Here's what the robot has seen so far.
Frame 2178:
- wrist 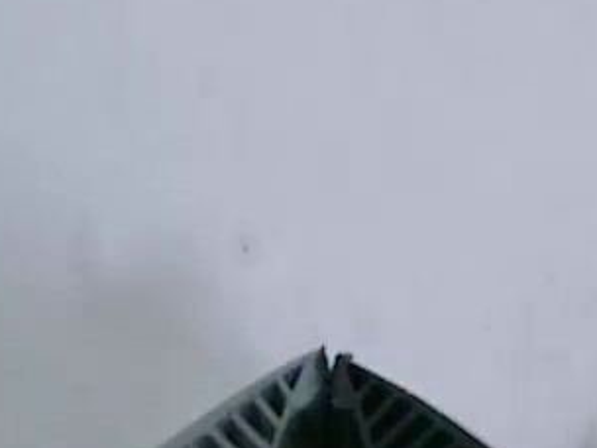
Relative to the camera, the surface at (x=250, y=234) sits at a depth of 165 mm.
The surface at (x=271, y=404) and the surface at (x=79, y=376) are 58 mm apart.
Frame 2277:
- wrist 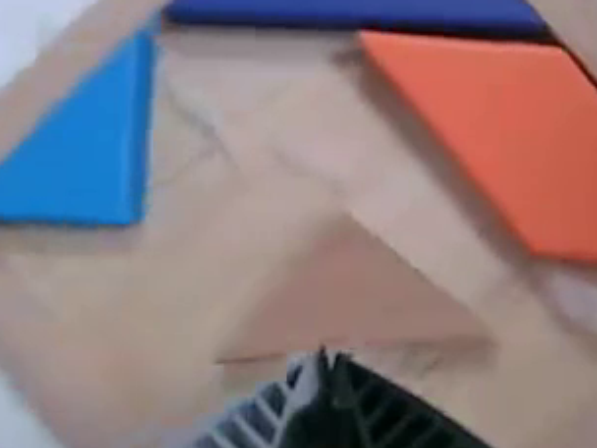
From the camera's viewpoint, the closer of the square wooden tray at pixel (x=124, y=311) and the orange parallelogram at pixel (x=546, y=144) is the orange parallelogram.
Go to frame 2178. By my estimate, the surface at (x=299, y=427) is 112 mm from the camera.
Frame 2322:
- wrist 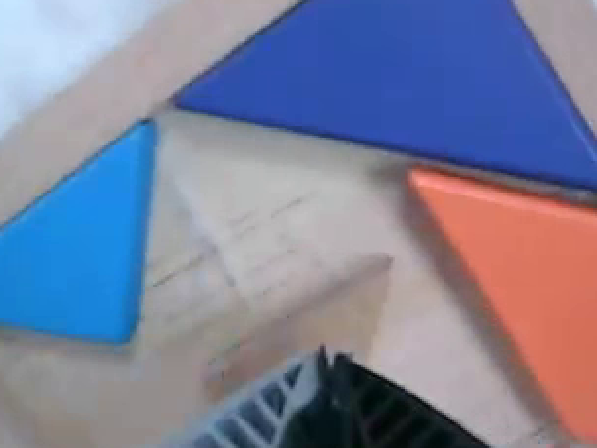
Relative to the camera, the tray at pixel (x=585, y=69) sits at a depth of 122 mm.
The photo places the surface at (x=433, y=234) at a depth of 137 mm.
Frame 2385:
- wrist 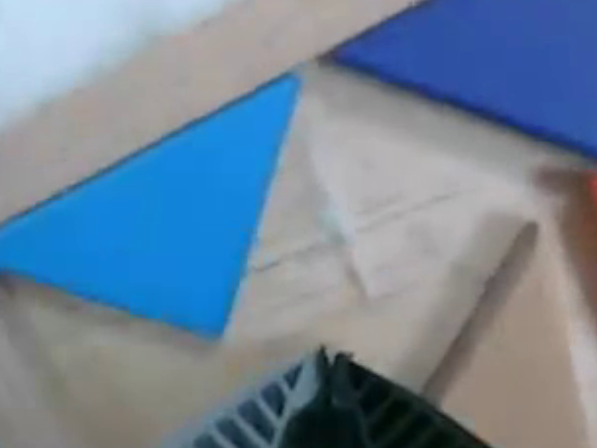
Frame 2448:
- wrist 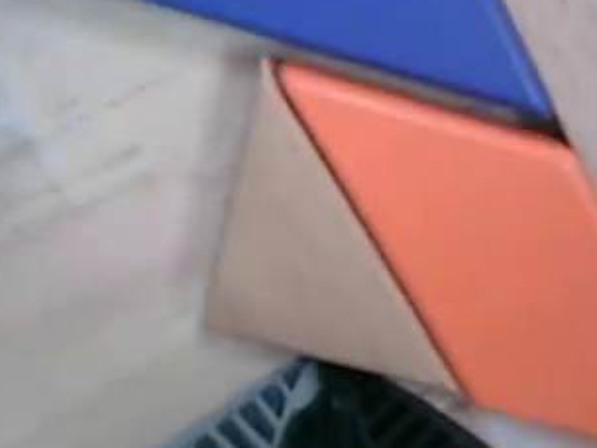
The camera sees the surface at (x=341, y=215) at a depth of 106 mm.
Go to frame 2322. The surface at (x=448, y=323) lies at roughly 139 mm from the camera.
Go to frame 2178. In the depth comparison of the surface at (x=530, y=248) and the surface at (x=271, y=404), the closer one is the surface at (x=271, y=404).
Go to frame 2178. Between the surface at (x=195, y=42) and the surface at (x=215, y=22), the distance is 5 mm.
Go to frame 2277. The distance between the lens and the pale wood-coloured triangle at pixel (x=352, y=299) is 157 mm.
